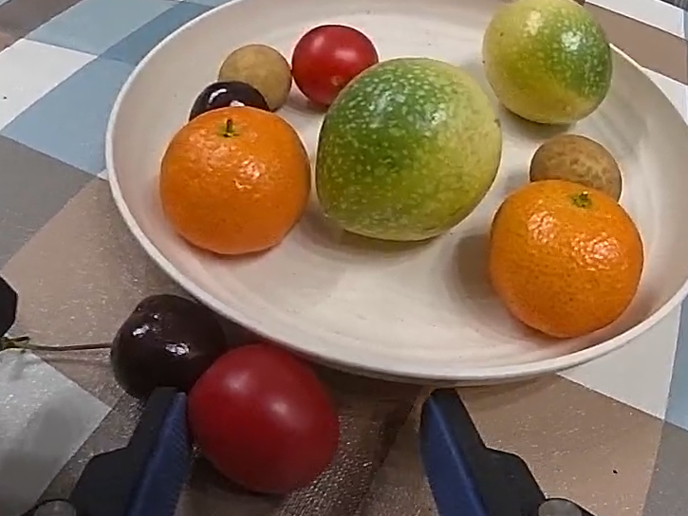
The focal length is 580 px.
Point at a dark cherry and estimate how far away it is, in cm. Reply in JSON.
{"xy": [166, 343], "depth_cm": 12.4}
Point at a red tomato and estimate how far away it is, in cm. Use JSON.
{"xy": [266, 416], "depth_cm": 10.6}
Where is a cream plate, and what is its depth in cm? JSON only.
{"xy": [672, 291], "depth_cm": 12.6}
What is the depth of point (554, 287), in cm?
12.6
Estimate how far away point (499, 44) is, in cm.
18.5
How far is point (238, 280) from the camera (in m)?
0.155
